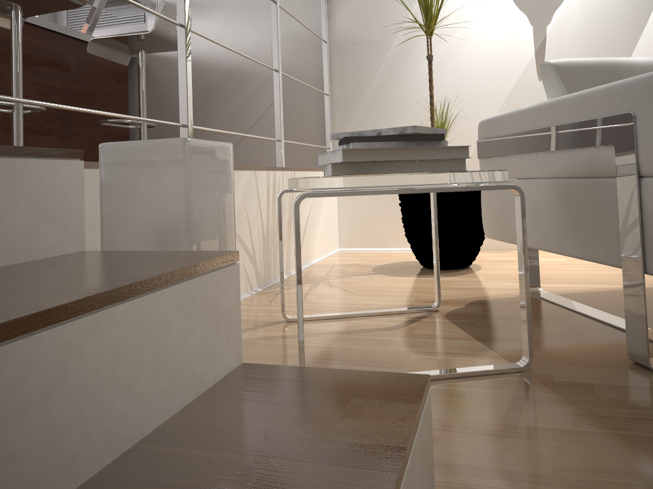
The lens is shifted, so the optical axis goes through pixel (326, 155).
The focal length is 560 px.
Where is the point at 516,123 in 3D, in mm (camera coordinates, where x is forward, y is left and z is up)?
(1564, -533, 88)

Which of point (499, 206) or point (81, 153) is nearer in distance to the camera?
point (81, 153)

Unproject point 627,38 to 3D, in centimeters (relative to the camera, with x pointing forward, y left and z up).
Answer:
(271, -146, 57)

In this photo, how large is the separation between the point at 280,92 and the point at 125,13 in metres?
1.67

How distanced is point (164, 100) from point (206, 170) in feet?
8.28

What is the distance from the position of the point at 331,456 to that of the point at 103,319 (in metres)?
0.23

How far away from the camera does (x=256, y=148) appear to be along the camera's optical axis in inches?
128

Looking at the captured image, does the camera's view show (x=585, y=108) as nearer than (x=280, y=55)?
Yes

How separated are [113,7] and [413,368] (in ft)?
9.80

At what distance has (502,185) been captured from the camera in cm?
111

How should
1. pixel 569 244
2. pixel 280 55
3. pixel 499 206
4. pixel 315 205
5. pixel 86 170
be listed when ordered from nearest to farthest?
pixel 86 170 → pixel 569 244 → pixel 499 206 → pixel 280 55 → pixel 315 205

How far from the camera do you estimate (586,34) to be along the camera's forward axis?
9.06ft

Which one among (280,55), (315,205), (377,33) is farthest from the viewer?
(377,33)

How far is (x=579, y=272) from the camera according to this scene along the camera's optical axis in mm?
2139

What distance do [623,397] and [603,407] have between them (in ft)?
0.20

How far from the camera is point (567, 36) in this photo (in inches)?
110

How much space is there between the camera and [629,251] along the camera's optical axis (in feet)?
3.66

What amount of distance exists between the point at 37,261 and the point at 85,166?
0.51m

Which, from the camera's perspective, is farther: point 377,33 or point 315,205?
point 377,33

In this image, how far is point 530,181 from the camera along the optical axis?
150 cm

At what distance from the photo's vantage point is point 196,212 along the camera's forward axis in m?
1.01

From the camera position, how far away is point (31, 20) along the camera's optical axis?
8.84ft

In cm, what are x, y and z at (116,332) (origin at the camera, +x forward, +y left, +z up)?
(51, 19, -16)
